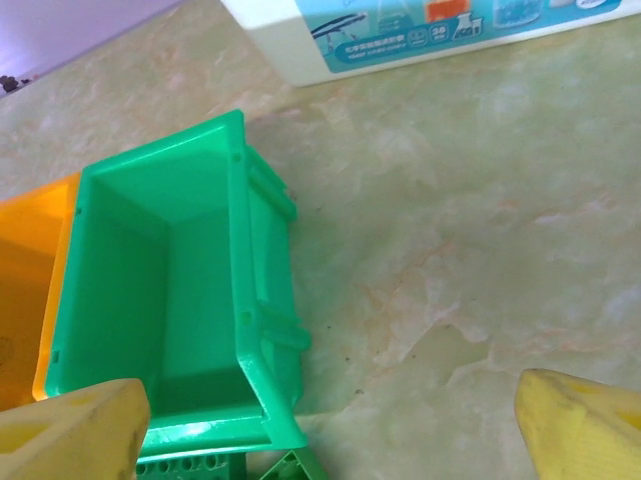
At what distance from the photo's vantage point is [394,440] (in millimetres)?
207

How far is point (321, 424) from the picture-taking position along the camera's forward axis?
223 mm

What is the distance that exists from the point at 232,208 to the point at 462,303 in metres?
0.136

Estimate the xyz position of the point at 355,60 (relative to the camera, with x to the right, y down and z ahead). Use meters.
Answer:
(0.023, -0.130, 0.280)

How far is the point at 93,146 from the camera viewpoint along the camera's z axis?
39.6cm

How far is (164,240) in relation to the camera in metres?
0.302

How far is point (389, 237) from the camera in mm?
249

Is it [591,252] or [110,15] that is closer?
[591,252]

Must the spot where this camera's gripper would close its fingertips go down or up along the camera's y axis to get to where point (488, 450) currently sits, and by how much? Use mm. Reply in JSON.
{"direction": "down", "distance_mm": 67}

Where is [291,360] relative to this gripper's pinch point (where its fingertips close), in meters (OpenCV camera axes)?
(-0.020, 0.033, 0.131)

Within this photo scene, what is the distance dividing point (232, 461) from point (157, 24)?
44.9 cm

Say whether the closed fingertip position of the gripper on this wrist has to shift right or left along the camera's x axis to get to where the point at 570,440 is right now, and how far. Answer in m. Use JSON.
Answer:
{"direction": "right", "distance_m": 0.045}

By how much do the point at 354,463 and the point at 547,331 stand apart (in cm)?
12.4

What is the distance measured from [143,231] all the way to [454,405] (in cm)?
23.4

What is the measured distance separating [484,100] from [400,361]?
179 millimetres

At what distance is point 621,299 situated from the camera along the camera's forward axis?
193 mm

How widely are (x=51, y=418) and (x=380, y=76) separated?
0.958ft

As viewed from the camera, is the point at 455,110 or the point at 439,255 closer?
the point at 439,255

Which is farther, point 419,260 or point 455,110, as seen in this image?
point 455,110

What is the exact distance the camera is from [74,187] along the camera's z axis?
0.254 metres

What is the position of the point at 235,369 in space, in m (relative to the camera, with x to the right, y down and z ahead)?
(-0.056, 0.083, 0.250)

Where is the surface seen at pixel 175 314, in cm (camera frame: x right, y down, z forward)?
(-10.7, 5.3, 28.1)

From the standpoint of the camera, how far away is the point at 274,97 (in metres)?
0.329

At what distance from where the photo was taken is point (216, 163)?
0.834 ft

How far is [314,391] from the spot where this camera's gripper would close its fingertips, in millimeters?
148

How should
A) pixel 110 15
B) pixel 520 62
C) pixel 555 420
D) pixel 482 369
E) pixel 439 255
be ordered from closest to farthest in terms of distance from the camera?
pixel 555 420 < pixel 482 369 < pixel 439 255 < pixel 520 62 < pixel 110 15

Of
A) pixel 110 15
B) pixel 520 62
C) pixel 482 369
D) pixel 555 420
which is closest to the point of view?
pixel 555 420
